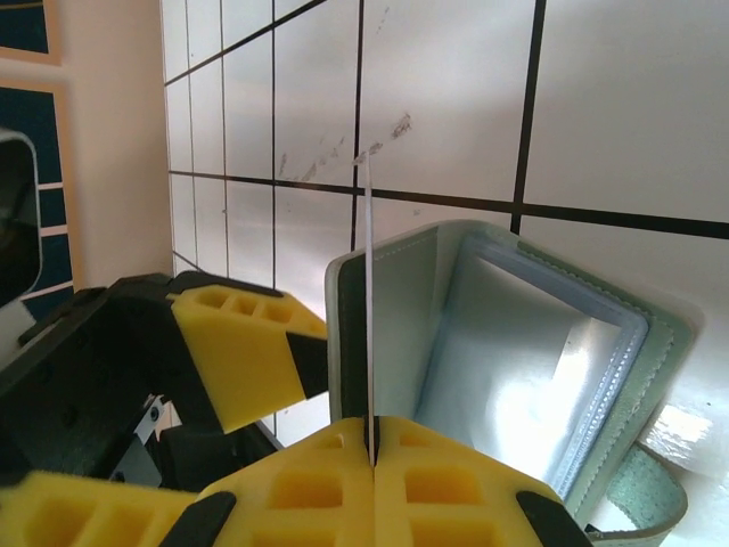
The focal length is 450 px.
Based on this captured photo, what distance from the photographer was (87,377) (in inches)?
5.39

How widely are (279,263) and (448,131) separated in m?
0.176

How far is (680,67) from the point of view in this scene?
0.369 feet

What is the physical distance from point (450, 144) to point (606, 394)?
106mm

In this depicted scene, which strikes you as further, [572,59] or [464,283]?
[464,283]

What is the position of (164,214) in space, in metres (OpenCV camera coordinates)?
(-0.271, -0.086, 0.609)

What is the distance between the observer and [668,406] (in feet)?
0.401

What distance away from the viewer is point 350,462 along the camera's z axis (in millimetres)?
72

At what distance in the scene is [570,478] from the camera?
5.69 inches

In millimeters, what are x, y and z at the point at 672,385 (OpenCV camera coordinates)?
(84, 29, 121)

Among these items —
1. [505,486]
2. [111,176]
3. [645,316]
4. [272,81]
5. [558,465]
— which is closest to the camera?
[505,486]

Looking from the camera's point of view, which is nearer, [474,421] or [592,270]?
[592,270]

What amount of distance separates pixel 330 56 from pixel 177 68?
0.320 m

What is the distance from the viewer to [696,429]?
11.8 centimetres

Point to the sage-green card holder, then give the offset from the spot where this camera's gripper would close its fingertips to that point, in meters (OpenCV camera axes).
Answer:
(518,352), offset (0.052, -0.008, 0.065)

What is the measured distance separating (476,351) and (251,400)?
0.286 feet

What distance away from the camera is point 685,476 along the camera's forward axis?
121 millimetres

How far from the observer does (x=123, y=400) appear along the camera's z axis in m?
0.153
